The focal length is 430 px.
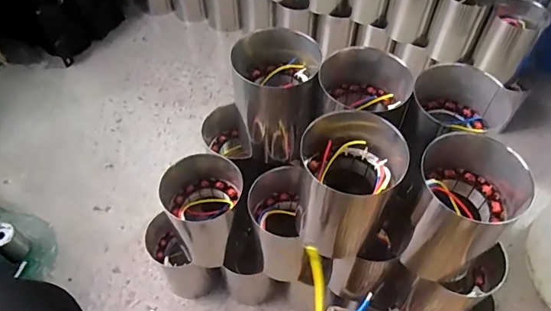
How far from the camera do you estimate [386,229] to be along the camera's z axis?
0.664 metres

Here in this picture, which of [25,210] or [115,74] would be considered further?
[115,74]

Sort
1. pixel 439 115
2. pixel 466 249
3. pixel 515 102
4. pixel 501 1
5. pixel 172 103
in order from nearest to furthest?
pixel 466 249 < pixel 439 115 < pixel 501 1 < pixel 515 102 < pixel 172 103

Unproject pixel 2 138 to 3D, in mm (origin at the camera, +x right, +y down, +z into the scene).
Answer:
(-669, -40, 1101)

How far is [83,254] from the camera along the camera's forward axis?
2.943ft

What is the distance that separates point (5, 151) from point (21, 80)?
10.46 inches

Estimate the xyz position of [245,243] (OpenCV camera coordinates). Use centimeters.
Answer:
(-5.5, 16.2, 78.9)

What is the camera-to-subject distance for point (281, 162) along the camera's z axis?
0.685 meters

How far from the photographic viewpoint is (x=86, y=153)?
106.3cm

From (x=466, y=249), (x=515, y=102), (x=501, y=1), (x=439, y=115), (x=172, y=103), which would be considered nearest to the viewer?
(x=466, y=249)

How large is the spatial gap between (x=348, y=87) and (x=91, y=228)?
0.642 meters

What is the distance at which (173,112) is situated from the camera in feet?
3.811

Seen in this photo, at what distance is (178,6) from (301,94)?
0.951 m

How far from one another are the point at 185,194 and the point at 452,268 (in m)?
0.420

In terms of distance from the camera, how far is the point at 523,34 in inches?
36.30

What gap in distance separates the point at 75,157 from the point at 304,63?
0.669 metres

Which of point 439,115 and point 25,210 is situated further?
point 25,210

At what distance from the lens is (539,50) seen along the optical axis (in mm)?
1253

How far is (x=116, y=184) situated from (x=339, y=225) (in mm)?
640

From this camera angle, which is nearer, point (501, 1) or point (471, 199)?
point (471, 199)

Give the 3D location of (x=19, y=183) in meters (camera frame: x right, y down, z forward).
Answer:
(-0.571, 0.064, 0.995)

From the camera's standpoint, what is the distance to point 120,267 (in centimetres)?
89.4

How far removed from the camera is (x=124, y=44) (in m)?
1.324
